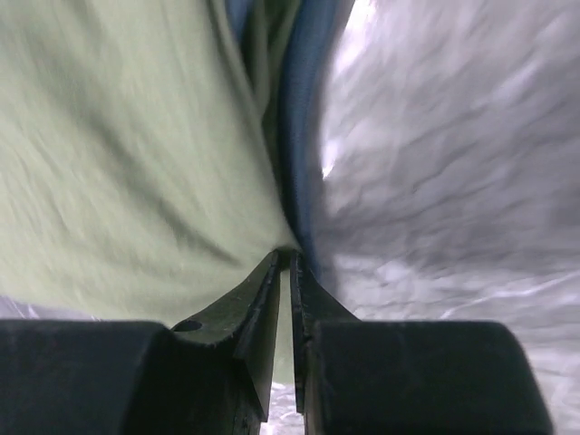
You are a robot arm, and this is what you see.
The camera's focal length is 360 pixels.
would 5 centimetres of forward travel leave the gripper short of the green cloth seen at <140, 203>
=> no
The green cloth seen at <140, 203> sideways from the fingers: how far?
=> left: 68 millimetres
